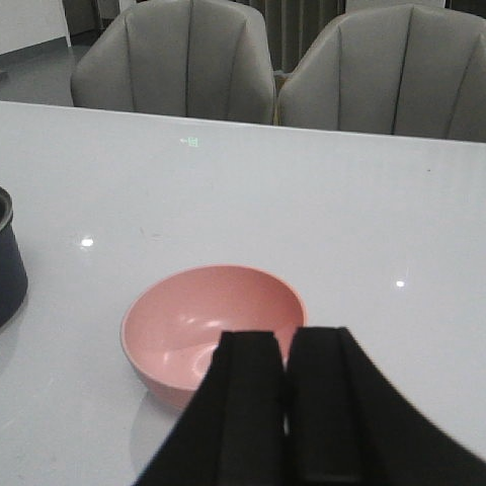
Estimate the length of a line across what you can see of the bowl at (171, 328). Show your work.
Physical size ≈ 13.3 cm
Opposite edges: (132, 363), (290, 287)
Apparent size = √((290 - 132)² + (363 - 287)²) = 175 px
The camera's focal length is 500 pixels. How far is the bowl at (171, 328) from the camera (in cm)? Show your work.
Distance = focal length × physical size / apparent size = 500 × 13.3 / 175 = 38.0 cm
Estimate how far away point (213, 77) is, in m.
1.167
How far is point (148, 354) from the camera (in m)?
0.382
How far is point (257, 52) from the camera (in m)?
1.091
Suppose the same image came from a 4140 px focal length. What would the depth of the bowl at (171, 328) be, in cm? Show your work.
Distance = focal length × physical size / apparent size = 4140 × 13.3 / 175 = 314.6 cm
